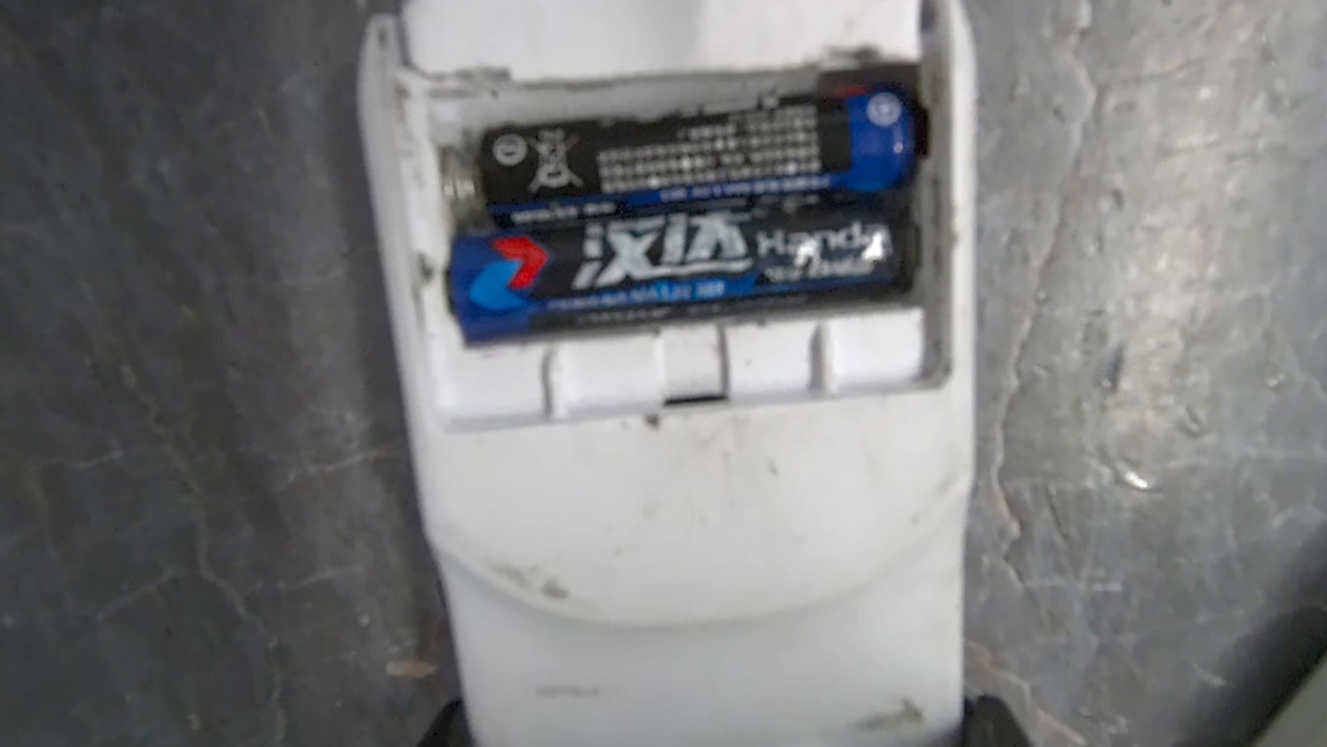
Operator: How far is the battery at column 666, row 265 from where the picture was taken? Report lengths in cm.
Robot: Roughly 7.4 cm.
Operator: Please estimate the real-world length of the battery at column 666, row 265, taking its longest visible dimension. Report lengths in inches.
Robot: It comes to about 1.8 in.
